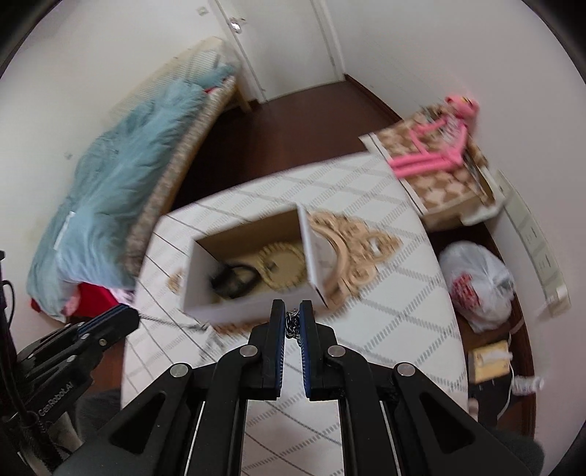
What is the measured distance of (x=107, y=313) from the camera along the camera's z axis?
125mm

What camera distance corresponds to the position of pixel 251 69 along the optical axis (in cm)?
168.9

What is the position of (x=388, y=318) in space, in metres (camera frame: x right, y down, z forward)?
(0.118, 0.084, 0.248)

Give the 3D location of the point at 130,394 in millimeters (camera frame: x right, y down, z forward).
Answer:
(-312, 282, 283)

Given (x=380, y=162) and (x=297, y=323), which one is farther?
(x=380, y=162)

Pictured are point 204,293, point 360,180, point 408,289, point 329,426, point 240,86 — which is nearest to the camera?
point 329,426

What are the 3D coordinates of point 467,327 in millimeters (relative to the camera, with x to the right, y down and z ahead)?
(553, 247, 518)

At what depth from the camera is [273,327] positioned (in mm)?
94

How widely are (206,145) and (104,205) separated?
160.2 cm

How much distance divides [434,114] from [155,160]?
1.064m

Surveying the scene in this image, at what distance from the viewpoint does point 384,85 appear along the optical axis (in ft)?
3.508

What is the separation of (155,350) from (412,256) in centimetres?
44.7

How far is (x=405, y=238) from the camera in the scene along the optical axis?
0.295m

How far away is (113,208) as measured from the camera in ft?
1.600

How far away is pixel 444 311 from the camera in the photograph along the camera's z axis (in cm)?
22.5

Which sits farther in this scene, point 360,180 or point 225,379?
point 360,180

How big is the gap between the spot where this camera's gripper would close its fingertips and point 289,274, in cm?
19.4

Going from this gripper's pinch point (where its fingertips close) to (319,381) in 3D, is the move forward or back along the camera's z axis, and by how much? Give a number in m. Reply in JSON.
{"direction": "back", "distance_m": 0.062}

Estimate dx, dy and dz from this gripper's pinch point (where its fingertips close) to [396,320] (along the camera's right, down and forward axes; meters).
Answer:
(0.126, 0.050, 0.113)

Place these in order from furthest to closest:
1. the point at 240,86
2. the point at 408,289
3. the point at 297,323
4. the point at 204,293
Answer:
the point at 240,86, the point at 204,293, the point at 408,289, the point at 297,323

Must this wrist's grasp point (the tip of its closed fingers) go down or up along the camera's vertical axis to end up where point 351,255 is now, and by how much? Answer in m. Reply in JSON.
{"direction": "up", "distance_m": 0.027}

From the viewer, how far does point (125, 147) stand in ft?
3.592

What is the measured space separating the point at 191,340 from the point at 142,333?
14.0cm

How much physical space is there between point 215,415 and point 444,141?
2.748 feet

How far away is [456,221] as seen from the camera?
55.9 cm

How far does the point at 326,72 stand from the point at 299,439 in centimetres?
259.3
